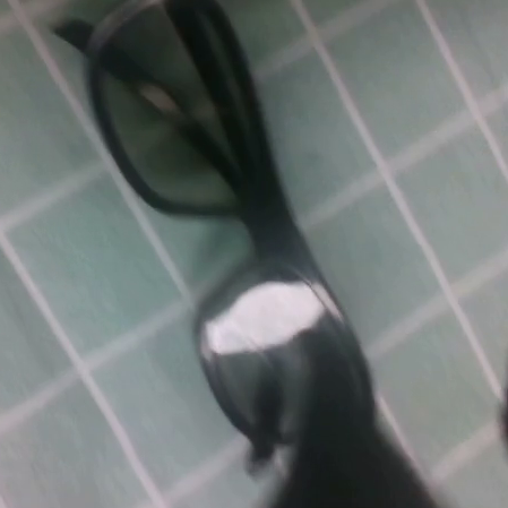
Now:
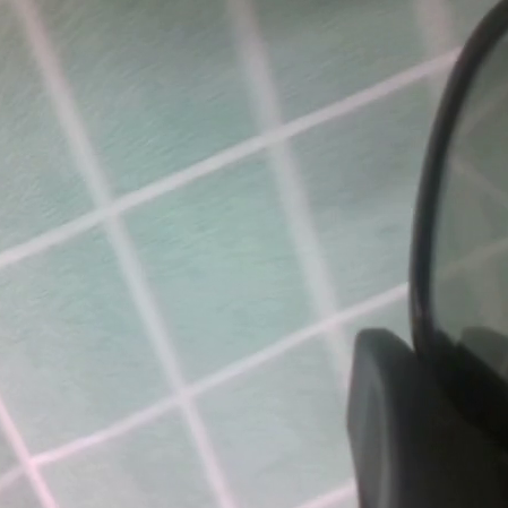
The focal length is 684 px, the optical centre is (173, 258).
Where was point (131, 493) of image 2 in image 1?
[164, 402]
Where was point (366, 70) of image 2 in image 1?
[284, 62]
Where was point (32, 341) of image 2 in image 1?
[75, 279]
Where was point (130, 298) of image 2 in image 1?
[143, 240]
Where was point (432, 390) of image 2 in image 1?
on the gripper
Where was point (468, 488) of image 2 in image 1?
on the gripper
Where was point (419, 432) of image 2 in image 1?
on the gripper
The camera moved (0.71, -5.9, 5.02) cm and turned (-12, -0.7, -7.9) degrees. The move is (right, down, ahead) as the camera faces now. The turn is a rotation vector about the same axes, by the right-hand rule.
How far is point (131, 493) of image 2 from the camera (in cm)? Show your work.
In image 1: (164, 402)
Lens distortion: small
Without the rotation = (164, 402) rotated by (12, 0.7, 7.9) degrees = (163, 255)
Parallax in y = 255 - 493 = -238 px
Pixels from centre = 255 - 258 = -3 px
Depth = (focal length · move down - pixels from centre · move ahead) / parallax = (684 · (-5.9) - (-3) · 5.02) / (-238) = (-4035.6 - (-15.06)) / (-238) = -4020.54 / (-238) = 16.9 cm
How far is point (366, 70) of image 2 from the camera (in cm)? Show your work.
In image 1: (284, 62)
Lens distortion: small
Without the rotation = (284, 62) rotated by (12, 0.7, 7.9) degrees = (341, -86)
Parallax in y = -86 - 70 = -156 px
Pixels from centre = -86 - 258 = -344 px
Depth = (focal length · move down - pixels from centre · move ahead) / parallax = (684 · (-5.9) - (-344) · 5.02) / (-156) = (-4035.6 - (-1726.88)) / (-156) = -2308.72 / (-156) = 14.8 cm
